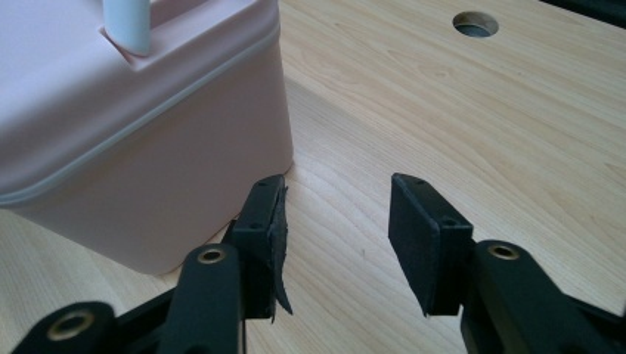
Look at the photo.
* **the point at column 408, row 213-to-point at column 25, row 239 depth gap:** 16.3 cm
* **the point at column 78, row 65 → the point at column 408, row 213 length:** 12.5 cm
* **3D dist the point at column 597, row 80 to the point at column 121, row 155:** 40.3 cm
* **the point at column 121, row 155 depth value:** 13.8 cm
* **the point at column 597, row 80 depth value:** 30.7 cm
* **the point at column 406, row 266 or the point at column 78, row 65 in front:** the point at column 406, row 266
